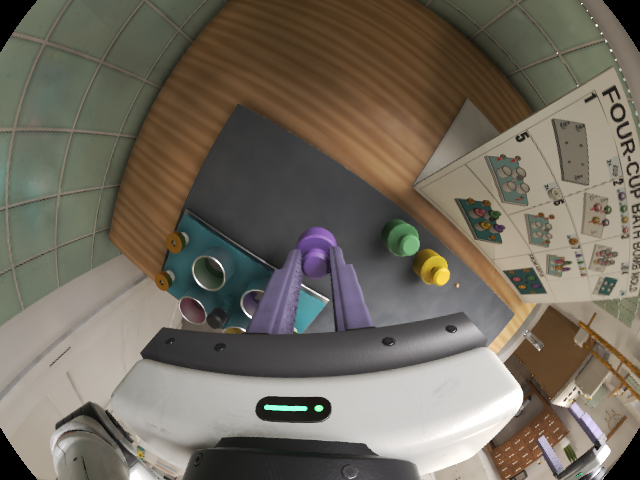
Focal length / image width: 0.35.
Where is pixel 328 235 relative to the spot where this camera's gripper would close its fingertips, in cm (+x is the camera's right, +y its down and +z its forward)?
(1.2, -2.3, 1.6)

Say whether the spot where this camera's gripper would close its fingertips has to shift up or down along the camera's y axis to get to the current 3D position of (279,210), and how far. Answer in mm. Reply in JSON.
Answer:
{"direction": "up", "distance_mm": 59}

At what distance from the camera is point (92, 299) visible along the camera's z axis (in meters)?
0.331

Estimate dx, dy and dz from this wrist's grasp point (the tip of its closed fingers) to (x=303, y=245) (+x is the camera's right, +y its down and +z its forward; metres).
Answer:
(-0.012, -0.013, 0.004)

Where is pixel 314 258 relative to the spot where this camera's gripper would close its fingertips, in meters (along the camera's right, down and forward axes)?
(-0.001, -0.003, -0.018)

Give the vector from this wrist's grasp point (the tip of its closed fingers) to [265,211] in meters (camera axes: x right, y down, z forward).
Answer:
(-0.071, -0.058, 0.093)

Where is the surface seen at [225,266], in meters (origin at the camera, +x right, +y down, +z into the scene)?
(-0.122, 0.034, 0.269)

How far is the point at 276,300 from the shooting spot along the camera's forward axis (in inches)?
4.64

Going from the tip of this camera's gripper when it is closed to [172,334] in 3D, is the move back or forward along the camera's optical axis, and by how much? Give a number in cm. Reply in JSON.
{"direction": "back", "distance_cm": 13.5}

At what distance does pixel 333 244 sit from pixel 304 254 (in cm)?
3.1

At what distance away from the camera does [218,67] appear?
0.249 meters

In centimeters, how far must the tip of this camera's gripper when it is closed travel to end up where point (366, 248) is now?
12.7

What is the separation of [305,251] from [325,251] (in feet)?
0.063

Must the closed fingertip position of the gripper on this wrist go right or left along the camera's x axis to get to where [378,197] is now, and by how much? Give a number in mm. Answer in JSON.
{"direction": "right", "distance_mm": 84}

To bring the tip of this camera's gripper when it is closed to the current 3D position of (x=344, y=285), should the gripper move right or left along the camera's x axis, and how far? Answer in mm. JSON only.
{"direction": "right", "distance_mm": 18}

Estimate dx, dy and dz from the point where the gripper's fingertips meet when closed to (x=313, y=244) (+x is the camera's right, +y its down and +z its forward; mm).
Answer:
(-2, -14, 4)

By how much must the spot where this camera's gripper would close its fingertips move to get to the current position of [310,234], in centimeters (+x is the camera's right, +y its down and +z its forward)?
(-0.5, -2.4, 0.7)

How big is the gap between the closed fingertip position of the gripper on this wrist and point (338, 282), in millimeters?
75

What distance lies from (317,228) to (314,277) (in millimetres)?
61

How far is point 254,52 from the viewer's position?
24.5 centimetres
